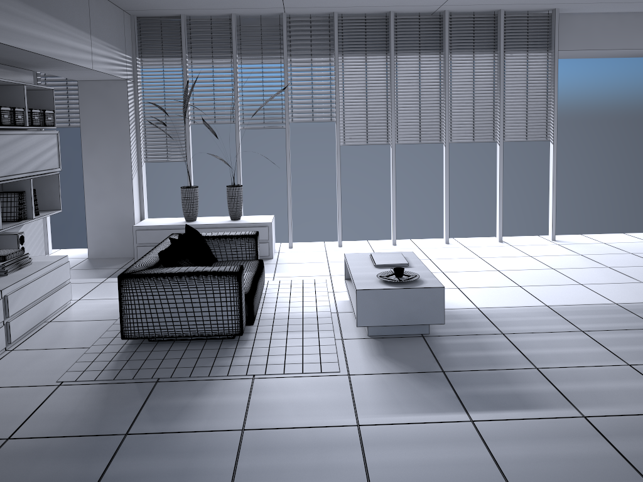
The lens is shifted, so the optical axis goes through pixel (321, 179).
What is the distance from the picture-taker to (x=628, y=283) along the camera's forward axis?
5.38 m

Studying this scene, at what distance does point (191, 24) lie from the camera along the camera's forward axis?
282 inches

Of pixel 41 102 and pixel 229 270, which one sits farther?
pixel 41 102

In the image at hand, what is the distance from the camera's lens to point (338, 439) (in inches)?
109

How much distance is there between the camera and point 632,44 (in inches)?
298

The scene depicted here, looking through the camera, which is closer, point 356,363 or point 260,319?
point 356,363

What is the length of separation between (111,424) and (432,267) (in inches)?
158

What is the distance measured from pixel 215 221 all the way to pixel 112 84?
2.10 m

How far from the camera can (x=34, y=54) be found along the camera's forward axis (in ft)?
15.0

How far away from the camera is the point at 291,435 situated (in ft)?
9.28

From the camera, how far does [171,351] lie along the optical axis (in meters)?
3.95

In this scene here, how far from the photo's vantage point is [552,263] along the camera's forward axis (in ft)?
20.4

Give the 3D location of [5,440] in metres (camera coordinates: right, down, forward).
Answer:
(-1.62, 1.34, 2.84)

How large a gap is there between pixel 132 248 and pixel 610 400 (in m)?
5.60

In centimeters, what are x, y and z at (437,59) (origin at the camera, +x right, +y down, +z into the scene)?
(153, -159, 731)

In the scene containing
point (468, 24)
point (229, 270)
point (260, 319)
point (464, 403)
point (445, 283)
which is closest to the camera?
point (464, 403)

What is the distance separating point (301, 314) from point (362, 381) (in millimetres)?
1326

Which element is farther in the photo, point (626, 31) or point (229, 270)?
point (626, 31)

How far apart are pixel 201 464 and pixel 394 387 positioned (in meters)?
1.24

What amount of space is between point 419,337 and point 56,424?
244 cm

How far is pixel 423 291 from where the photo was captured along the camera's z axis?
404cm

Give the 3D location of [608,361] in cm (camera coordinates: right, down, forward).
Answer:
(188, 119, 363)

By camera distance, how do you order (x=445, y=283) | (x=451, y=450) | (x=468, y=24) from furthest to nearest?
(x=468, y=24)
(x=445, y=283)
(x=451, y=450)
